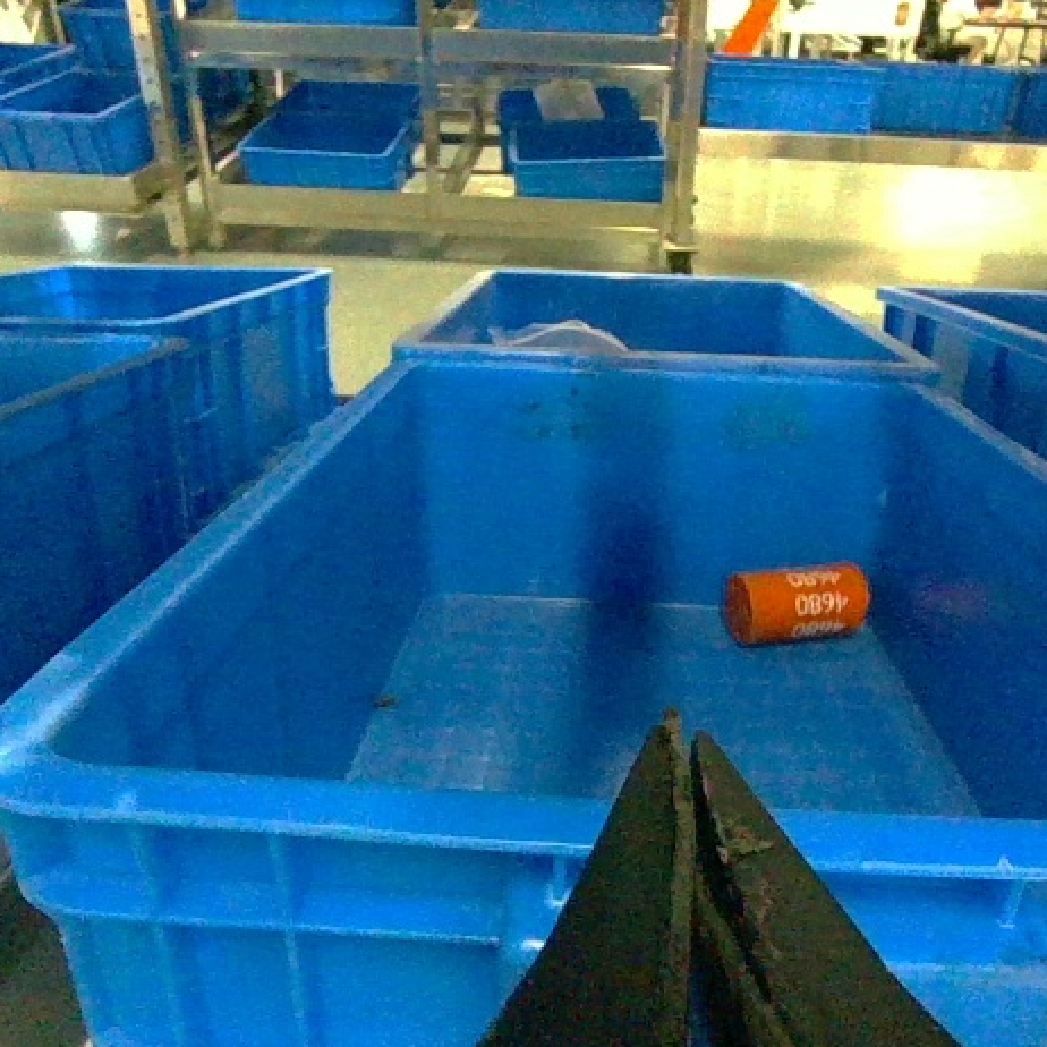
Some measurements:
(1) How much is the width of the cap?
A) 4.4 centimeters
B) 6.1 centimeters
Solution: A)
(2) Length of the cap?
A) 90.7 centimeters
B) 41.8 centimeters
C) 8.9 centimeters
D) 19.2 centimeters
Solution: C)
